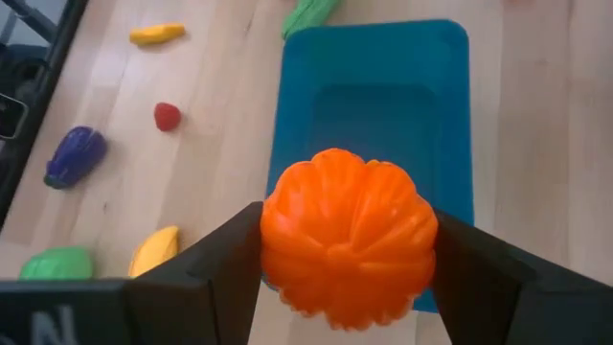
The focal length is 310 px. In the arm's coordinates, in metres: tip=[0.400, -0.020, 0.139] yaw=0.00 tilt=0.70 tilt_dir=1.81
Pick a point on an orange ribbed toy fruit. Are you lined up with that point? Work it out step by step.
Orange ribbed toy fruit: pixel (347, 241)
Going straight down, the gripper lands at: (334, 225)
Error right in the image ≈ 0.006 m
Error up in the image ≈ -0.008 m
Image right, in the arm's axes = (cos(yaw), sin(yaw)) = (cos(0.00), sin(0.00)) = (1.000, 0.000)
Image up, in the arm's axes = (-sin(yaw), cos(yaw)) = (0.000, 1.000)
Move = error right × image right + error up × image up = 0.006 × (1.000, 0.000) + (-0.008) × (0.000, 1.000) = (0.006, -0.008) m
Target = tip + move = (0.400, -0.020) + (0.006, -0.008) = (0.406, -0.028) m
Distance to move = √(0.006² + (-0.008)²) = 0.010 m
Lined up (within 0.02 m)? 0.010 < 0.02, so yes
